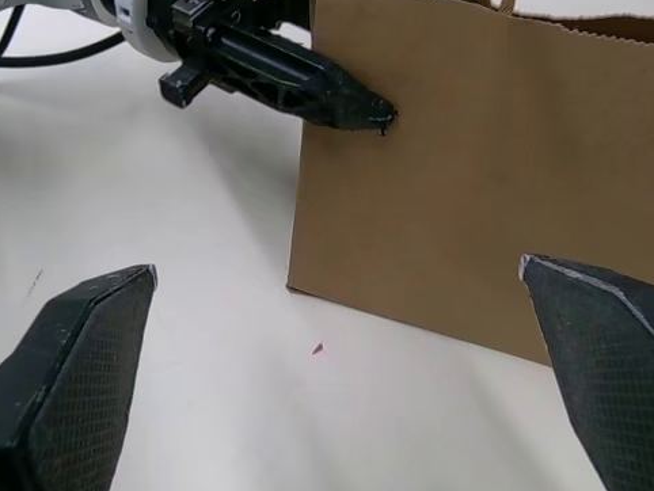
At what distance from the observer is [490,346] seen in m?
0.263

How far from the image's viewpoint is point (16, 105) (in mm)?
324

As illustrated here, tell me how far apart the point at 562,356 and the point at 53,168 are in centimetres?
29.9

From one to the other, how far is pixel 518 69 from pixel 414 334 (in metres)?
0.138

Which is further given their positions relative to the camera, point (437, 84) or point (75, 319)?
point (437, 84)

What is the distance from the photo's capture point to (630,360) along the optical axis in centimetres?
7.4

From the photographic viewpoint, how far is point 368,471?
23.4 cm

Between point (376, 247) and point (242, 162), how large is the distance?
114 millimetres

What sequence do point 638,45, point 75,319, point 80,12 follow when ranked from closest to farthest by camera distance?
point 75,319
point 638,45
point 80,12

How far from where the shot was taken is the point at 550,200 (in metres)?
0.198

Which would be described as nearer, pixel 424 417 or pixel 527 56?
pixel 527 56

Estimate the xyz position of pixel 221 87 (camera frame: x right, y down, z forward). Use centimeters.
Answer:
(-4.4, -6.6, 21.7)

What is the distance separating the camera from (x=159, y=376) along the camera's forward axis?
0.249 m

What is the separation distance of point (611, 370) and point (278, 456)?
0.182 metres

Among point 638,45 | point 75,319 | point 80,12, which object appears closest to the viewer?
point 75,319

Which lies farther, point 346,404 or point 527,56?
point 346,404

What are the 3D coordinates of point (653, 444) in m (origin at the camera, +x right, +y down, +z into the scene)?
(0.040, 0.025, 0.070)

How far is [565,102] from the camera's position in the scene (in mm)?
174

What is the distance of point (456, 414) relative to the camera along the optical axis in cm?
24.8

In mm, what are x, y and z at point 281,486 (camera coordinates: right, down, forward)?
(-19, 101, 227)

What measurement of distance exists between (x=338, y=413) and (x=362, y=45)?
158 mm

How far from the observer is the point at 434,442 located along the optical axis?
24.1cm

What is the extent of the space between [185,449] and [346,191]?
13.1cm
